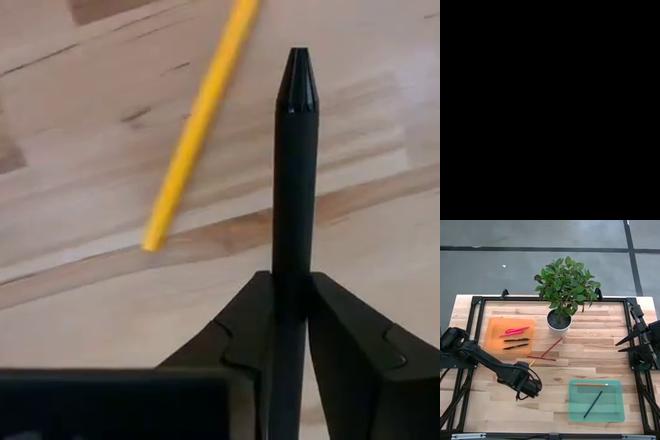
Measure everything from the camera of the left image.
Prompt: To aim the TCP right at the yellow pencil seen at <198, 122>, is that up or down in the image?
Response: Up.

Prompt: Give the horizontal offset in the image from the fingertips to the yellow pencil seen at <198, 122>. In centimeters, please.
Response: Left by 3.5 centimetres.

Prompt: Give me the fingertip distance to the black pen seen at <293, 173>. In centimeters, please.
Response: 3.6 centimetres.

